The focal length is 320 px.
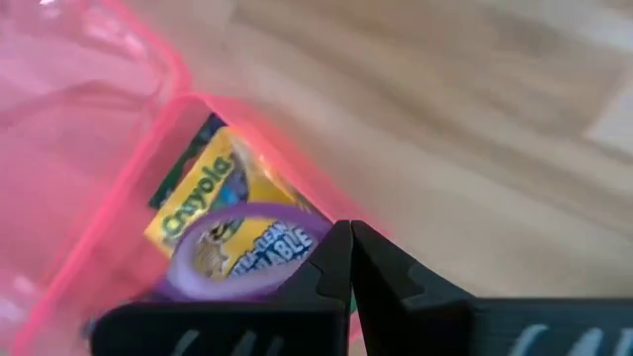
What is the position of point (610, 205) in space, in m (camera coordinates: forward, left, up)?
(0.135, -0.122, -0.011)

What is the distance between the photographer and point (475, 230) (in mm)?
150

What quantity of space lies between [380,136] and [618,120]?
9.6cm

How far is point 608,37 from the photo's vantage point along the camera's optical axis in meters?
0.124

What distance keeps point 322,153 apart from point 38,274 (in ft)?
0.778

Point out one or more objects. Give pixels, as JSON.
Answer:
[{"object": "yellow-green crayon box", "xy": [213, 199]}]

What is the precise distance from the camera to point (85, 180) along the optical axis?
0.671ft

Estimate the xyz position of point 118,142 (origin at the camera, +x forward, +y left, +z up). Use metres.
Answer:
(0.192, 0.124, 0.022)

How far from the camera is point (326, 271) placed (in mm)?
68

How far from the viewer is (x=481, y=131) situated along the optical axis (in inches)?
5.58

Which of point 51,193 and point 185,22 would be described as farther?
point 51,193

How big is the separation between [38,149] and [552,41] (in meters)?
0.296

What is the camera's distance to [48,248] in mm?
225

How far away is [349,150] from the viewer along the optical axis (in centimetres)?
15.8

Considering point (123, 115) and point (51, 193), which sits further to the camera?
point (51, 193)

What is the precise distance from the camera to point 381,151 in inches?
6.08

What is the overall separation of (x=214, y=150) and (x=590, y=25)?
17.5 cm

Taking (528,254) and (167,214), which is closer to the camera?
(528,254)
